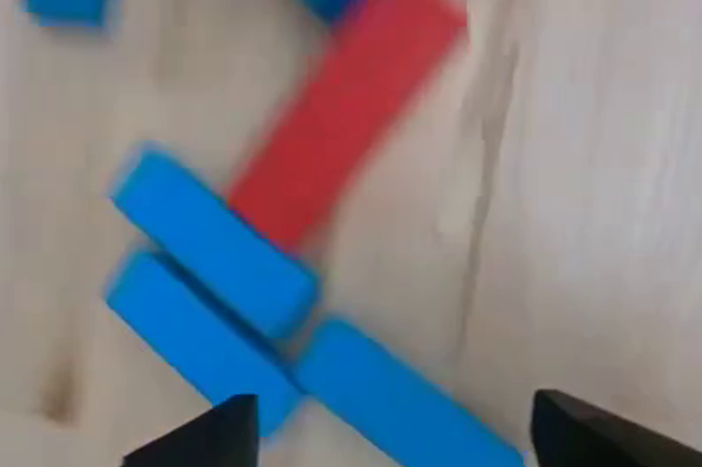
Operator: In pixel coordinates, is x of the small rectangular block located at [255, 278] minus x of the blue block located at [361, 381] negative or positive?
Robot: negative
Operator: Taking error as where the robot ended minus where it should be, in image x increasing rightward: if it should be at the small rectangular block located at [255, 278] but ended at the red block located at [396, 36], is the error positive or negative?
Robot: positive
